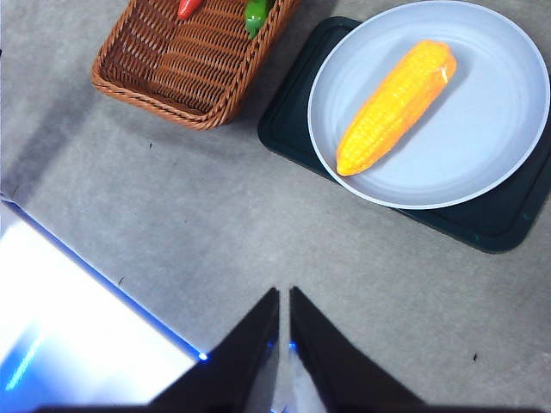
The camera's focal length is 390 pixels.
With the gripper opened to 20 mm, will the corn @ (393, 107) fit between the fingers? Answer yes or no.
no
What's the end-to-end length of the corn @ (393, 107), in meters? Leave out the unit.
0.138
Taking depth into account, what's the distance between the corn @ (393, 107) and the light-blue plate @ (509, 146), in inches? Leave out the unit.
3.9
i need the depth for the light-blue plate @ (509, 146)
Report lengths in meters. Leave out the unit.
0.322
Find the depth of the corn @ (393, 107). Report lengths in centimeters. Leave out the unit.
32.7
